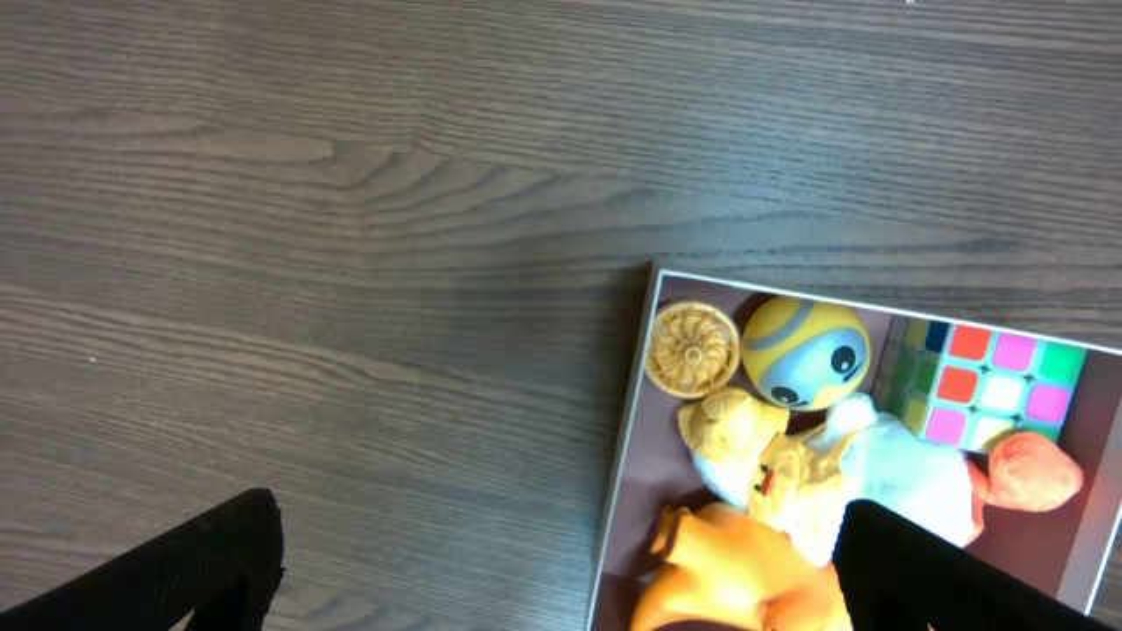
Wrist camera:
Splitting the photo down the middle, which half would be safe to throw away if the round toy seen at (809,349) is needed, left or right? left
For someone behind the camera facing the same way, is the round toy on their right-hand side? yes
